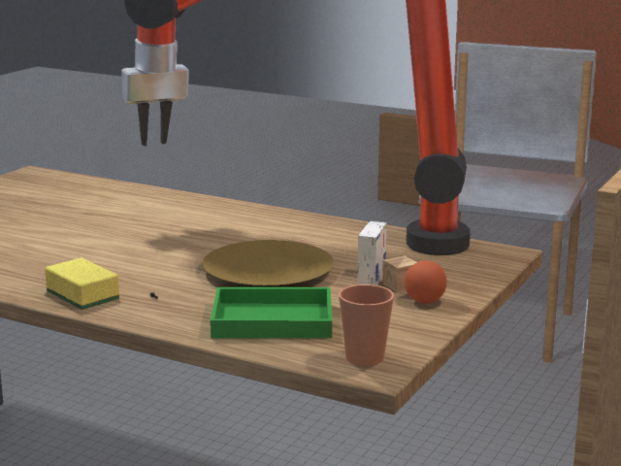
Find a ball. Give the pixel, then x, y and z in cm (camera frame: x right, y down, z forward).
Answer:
(425, 282), at (17.6, 7.5, 173.3)

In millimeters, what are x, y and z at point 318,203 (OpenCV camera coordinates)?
(35, -125, 4779)

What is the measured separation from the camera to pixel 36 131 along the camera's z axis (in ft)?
19.609

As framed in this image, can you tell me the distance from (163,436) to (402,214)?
2.011 m

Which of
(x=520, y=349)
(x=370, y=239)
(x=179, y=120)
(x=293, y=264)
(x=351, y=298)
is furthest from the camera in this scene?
(x=179, y=120)

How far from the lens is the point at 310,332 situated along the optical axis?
1639mm

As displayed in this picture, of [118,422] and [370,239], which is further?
[118,422]

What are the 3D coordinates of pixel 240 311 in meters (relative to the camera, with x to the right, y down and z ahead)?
(-0.108, 0.120, 1.731)

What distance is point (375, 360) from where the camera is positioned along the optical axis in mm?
1556

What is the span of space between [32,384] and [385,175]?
2073mm

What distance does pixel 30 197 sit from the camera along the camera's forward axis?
230.2 cm

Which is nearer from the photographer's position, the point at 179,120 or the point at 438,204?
the point at 438,204

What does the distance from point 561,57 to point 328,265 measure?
1.788 metres

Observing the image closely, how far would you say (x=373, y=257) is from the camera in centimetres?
181.0

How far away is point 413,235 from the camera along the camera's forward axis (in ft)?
6.534

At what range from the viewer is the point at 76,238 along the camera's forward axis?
6.763 feet

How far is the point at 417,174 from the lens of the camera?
6.391ft

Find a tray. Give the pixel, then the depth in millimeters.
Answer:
(272, 313), 1724 millimeters

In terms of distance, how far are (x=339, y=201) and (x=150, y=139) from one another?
143.3 centimetres
